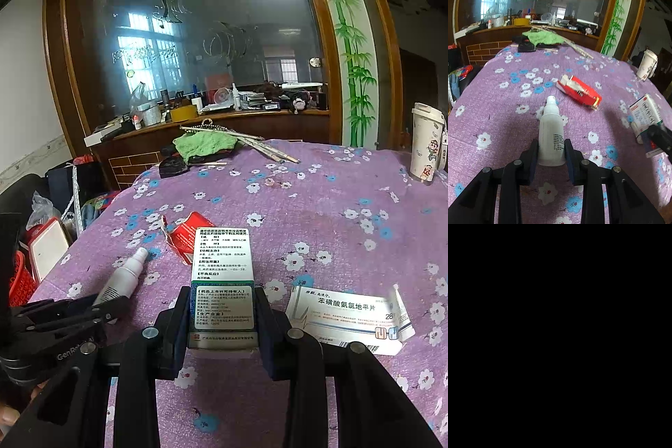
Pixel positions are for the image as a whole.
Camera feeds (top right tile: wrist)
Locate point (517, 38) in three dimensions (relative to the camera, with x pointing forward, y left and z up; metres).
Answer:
(0.343, 0.174, 0.317)

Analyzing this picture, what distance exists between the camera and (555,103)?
0.502 ft

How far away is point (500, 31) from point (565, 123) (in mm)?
763

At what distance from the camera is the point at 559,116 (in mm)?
133

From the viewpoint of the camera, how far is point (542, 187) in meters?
0.097

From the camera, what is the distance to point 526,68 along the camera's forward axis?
0.812ft

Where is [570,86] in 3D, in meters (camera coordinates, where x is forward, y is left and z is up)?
(0.173, -0.018, 0.043)

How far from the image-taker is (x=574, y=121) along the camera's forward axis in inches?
6.60

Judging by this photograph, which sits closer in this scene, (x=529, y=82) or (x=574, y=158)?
(x=574, y=158)

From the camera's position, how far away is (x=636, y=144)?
163 mm

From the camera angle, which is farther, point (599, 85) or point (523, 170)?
point (599, 85)

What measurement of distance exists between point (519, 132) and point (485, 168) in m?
0.077

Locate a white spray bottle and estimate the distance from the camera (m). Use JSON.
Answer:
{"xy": [551, 131], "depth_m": 0.113}

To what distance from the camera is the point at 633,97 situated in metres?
0.278

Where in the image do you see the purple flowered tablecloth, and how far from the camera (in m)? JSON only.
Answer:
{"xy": [500, 120], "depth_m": 0.139}

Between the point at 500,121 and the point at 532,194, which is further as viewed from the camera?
the point at 500,121

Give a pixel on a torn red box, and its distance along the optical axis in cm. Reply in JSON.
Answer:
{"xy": [578, 93], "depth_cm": 16.8}

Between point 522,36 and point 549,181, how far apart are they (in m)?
0.485

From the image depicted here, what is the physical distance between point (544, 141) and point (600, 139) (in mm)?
95

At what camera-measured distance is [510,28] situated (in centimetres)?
46.8
